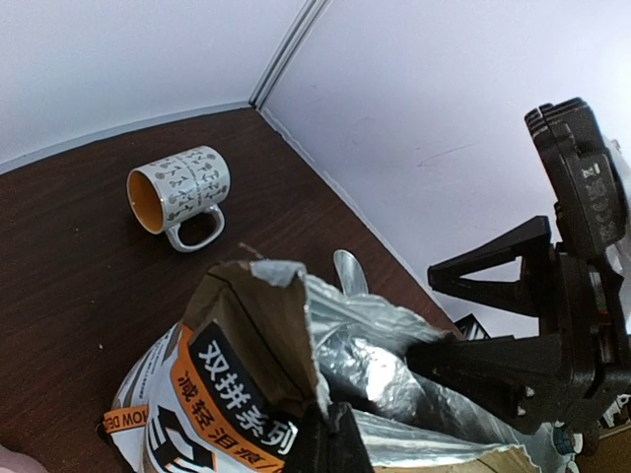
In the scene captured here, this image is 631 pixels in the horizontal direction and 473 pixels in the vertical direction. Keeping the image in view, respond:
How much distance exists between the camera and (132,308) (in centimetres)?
33.4

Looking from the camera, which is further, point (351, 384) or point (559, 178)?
point (351, 384)

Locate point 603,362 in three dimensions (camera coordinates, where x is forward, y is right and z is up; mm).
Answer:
(94, 111, -46)

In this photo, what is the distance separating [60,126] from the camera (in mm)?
366

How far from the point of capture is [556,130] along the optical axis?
81mm

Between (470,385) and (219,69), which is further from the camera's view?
(219,69)

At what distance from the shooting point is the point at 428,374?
0.491ft

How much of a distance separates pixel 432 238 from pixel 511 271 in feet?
0.582

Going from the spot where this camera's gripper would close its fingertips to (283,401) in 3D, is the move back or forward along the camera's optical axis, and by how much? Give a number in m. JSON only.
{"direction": "forward", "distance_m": 0.018}

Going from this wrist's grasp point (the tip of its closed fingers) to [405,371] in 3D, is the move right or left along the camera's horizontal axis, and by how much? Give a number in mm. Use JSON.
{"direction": "right", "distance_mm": 39}

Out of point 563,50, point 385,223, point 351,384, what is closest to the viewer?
point 351,384

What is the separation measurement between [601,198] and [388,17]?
605mm

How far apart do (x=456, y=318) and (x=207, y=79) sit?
742 mm

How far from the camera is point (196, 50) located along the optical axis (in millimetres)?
476

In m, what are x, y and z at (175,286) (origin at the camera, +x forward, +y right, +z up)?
(0.381, -0.184, -0.049)

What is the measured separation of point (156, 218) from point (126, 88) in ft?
0.781

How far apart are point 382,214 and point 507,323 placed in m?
0.382

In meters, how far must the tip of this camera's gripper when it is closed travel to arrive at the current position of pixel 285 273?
0.048

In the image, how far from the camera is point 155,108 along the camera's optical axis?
51.1 centimetres

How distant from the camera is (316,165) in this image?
0.701 m

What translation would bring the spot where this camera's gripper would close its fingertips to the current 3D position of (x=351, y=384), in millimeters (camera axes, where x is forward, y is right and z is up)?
(48, 11, -10)

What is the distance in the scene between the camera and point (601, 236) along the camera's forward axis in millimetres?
85

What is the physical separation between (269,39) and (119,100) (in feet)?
1.075

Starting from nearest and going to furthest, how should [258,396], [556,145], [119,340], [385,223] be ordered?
1. [556,145]
2. [258,396]
3. [119,340]
4. [385,223]

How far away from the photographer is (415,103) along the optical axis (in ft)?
1.874

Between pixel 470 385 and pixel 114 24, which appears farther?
pixel 114 24

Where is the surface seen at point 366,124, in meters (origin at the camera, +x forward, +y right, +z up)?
(0.640, 0.085, 0.247)
